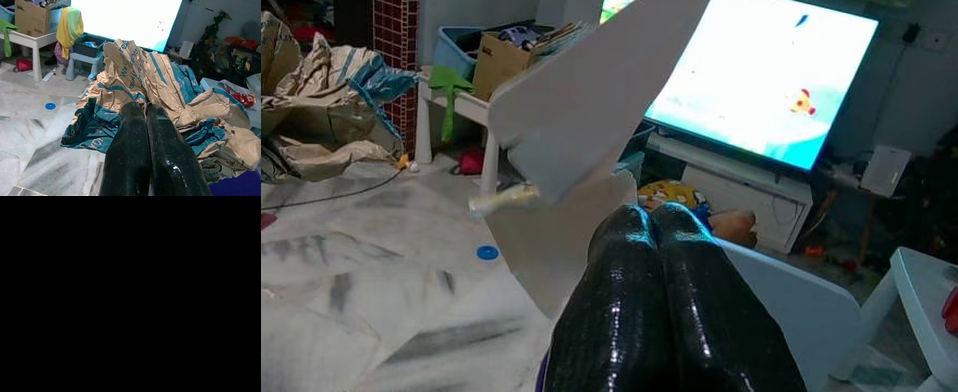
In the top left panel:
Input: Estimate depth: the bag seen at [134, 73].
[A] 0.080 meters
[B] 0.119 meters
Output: [B]
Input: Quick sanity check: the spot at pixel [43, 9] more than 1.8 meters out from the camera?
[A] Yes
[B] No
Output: [B]
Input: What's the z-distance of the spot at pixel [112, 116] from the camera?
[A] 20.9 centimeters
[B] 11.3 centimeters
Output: [B]
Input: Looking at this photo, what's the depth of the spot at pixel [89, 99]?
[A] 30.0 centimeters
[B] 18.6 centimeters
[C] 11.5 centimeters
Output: [C]
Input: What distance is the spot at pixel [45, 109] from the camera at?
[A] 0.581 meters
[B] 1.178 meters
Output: [B]
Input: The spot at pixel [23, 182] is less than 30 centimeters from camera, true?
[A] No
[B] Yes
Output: [A]
